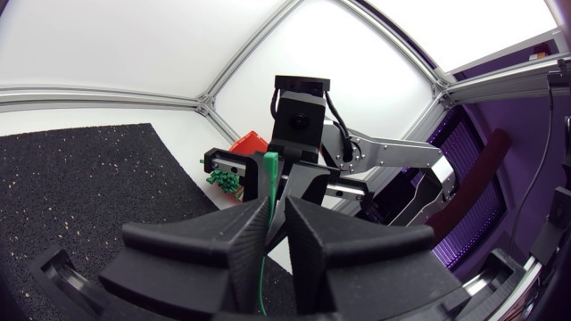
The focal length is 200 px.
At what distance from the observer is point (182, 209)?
0.354 meters

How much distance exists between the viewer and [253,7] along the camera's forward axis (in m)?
0.607

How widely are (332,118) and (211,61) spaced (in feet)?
1.654

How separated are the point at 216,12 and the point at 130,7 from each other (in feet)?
0.942

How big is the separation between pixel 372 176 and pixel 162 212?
67.7 centimetres

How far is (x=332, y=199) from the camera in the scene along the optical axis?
2.516ft

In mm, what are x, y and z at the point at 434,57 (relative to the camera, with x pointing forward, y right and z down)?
(519, 577, -322)

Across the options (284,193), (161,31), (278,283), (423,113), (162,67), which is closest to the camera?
(284,193)

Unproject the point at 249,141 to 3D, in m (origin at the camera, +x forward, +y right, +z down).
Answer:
(0.680, -0.093, -0.014)

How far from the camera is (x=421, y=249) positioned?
0.036m

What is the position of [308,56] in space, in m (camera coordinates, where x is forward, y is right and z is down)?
(0.729, 0.122, -0.346)

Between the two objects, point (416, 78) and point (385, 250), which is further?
point (416, 78)

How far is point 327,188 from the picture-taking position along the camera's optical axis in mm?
172

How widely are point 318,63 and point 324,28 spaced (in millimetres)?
157

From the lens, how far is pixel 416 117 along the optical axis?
65.8 centimetres

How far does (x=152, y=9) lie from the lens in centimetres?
33.1

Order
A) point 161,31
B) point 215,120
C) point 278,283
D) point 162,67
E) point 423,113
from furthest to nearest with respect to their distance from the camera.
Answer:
1. point 215,120
2. point 423,113
3. point 162,67
4. point 161,31
5. point 278,283

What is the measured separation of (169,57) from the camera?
0.513 metres

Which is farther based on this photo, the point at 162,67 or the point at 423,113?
the point at 423,113

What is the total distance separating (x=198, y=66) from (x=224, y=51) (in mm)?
120

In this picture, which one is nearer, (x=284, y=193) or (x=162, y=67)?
(x=284, y=193)

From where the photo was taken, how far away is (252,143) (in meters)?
0.683

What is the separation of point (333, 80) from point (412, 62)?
1.157 ft
